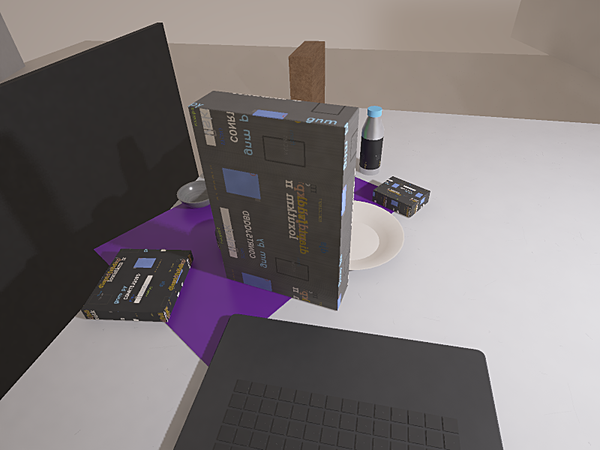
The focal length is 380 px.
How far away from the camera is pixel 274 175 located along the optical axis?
460mm

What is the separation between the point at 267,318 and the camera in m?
0.55

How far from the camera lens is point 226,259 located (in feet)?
1.97

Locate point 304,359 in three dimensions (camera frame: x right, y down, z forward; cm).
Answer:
(0.5, 17.7, 49.8)

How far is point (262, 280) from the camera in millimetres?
597

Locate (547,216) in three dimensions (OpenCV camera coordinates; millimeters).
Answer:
(480, -17, 734)

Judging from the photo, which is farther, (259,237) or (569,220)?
(569,220)

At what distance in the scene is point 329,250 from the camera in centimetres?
50.1

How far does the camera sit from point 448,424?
427 mm

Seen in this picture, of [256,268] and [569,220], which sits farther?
[569,220]

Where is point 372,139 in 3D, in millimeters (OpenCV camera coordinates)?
(156, -186, 816)

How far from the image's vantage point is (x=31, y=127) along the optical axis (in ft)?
2.69

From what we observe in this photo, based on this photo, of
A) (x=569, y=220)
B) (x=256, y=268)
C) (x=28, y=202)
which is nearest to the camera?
(x=256, y=268)

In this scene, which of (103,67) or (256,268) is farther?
(103,67)

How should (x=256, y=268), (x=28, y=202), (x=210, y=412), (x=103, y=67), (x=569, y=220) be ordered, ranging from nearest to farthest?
(x=210, y=412), (x=256, y=268), (x=569, y=220), (x=28, y=202), (x=103, y=67)

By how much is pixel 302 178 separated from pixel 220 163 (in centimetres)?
11.3

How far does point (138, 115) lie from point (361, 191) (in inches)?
29.45

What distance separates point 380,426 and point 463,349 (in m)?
0.16

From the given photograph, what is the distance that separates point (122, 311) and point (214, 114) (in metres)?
0.33

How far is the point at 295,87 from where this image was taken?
2511 mm

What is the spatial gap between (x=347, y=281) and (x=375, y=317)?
0.07 meters

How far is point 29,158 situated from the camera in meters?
0.82

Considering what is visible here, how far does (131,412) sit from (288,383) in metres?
0.20
